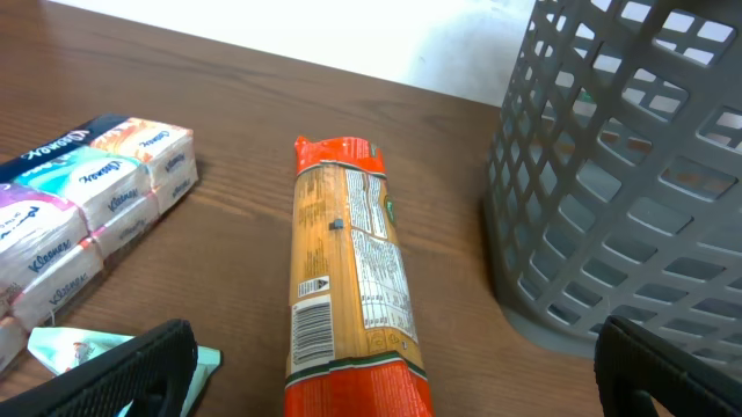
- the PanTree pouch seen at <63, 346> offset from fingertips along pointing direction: 0.057 m
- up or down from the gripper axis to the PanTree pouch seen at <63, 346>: down
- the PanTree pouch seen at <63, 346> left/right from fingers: 0.145 m left
